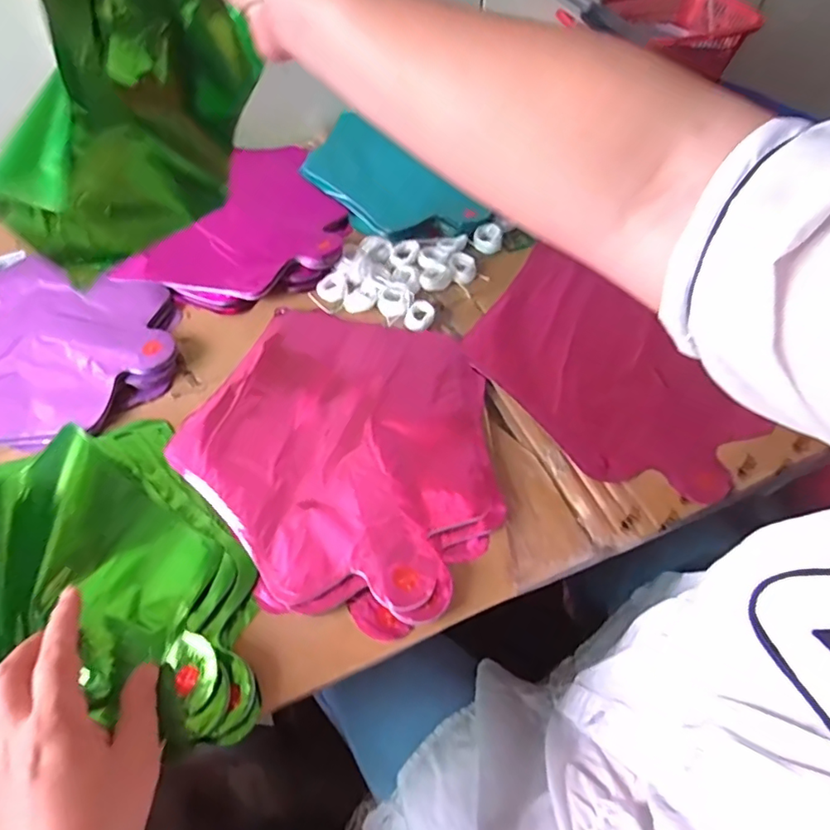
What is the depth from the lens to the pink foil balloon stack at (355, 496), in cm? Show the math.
Edges: (165, 454), (491, 454)
Real span across the line of sight ≈ 24.5 cm
Span in pixels = 491 - 165 = 326 px
Focal length ≈ 550 px
Distance = focal length * real span / span in pixels = 550 * 24.5 / 326 = 41.3 cm
